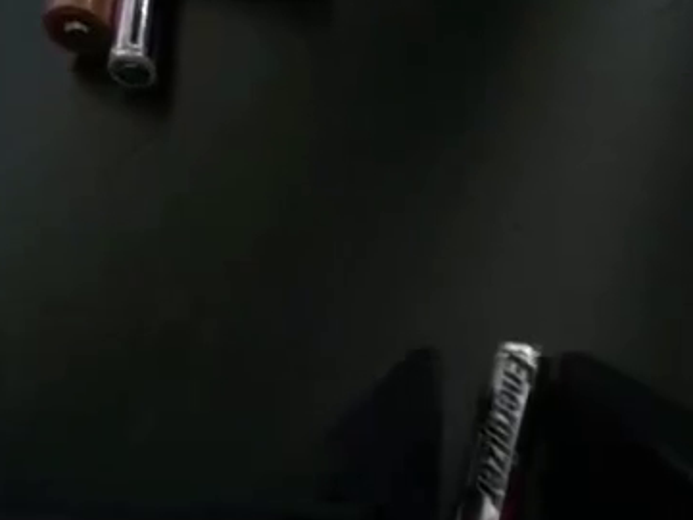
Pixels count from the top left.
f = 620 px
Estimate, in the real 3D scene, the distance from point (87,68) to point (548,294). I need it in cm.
11.8 cm

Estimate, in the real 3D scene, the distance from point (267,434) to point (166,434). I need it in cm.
1.8 cm

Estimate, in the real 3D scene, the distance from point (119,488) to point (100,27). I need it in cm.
10.0 cm

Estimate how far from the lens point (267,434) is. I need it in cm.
11.0 cm

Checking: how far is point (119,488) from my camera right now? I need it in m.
0.108 m

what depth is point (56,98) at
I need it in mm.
152 mm

